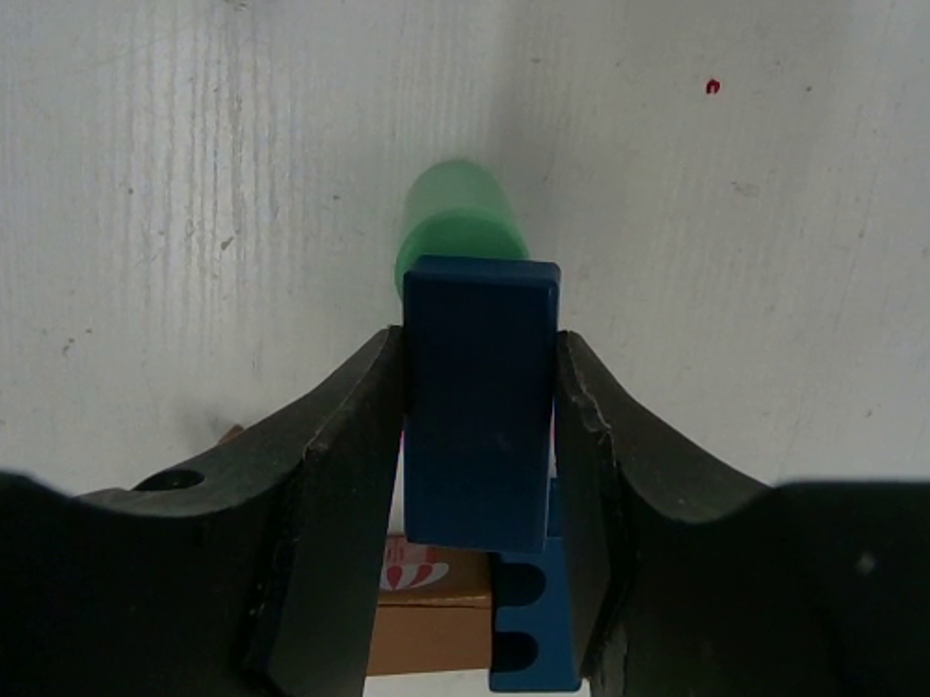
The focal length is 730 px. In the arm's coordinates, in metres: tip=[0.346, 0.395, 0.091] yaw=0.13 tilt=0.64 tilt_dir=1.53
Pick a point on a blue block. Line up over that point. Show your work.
Blue block: at (480, 316)
Going straight down, the gripper lands at: (481, 344)
Gap right in the picture: about -0.001 m
Gap up in the picture: about 0.009 m
Picture right, in the arm's axes = (cos(yaw), sin(yaw)) = (cos(0.13), sin(0.13)) = (0.992, 0.130)
Picture up, in the arm's axes = (-sin(yaw), cos(yaw)) = (-0.130, 0.992)
Move = gap right * picture right + gap up * picture up = -0.001 * (0.992, 0.130) + 0.009 * (-0.130, 0.992) = (-0.002, 0.009) m
New position = tip + move = (0.346, 0.395) + (-0.002, 0.009) = (0.344, 0.404) m
Length of the move = sqrt((-0.002)^2 + 0.009^2) = 0.009 m
Lined up already (within 0.02 m)? 0.009 < 0.02, so yes
